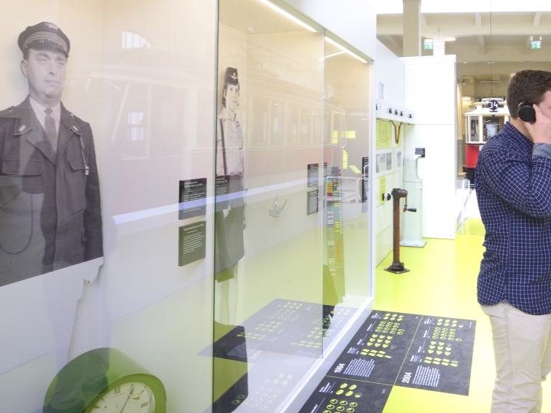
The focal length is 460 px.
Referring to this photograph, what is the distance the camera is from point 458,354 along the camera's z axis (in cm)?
367

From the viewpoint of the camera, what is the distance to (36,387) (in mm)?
1831

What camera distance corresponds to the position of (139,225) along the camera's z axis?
82.3 inches

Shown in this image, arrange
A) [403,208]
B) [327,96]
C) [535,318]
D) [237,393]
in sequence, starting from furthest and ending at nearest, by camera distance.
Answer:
[403,208]
[327,96]
[237,393]
[535,318]

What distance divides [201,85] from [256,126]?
56 cm

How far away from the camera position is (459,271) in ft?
19.1

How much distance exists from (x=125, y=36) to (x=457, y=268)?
5.34m

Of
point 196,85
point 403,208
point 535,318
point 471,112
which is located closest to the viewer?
point 535,318

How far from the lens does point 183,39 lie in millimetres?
2102

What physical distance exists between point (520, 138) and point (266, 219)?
159 centimetres

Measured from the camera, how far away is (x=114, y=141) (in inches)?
77.5

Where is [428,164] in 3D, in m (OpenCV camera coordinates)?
(2.75, -0.75, 7.66)

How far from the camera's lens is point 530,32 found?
956 cm

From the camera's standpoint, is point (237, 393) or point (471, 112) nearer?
point (237, 393)

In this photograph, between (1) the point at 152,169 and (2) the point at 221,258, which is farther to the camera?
(2) the point at 221,258

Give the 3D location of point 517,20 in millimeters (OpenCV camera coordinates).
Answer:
(5789, -4438, 9638)

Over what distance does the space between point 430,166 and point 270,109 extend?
18.3ft

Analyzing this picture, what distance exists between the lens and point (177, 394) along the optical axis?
2.22 m

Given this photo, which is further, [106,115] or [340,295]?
[340,295]

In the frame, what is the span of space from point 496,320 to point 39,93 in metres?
2.01

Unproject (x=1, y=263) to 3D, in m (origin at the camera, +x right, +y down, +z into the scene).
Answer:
(-0.86, 0.17, 1.71)

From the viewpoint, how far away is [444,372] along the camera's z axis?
341 centimetres

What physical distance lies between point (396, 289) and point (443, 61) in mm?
4117
